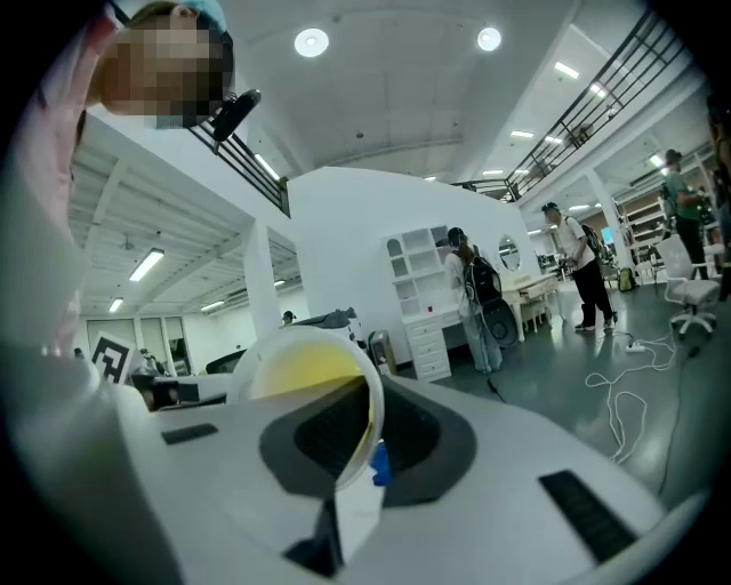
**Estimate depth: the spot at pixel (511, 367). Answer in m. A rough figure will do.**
It's 1.4 m away.

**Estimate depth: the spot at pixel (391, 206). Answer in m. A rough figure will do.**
It's 2.5 m away.

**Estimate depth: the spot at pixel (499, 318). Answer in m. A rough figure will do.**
It's 1.4 m away.

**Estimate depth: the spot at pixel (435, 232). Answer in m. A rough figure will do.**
It's 2.3 m away.

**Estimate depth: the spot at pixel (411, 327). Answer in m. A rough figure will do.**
It's 1.8 m away.

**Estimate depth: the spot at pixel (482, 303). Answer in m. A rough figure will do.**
It's 1.4 m away.

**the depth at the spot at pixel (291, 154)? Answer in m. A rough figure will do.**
About 3.3 m from the camera.

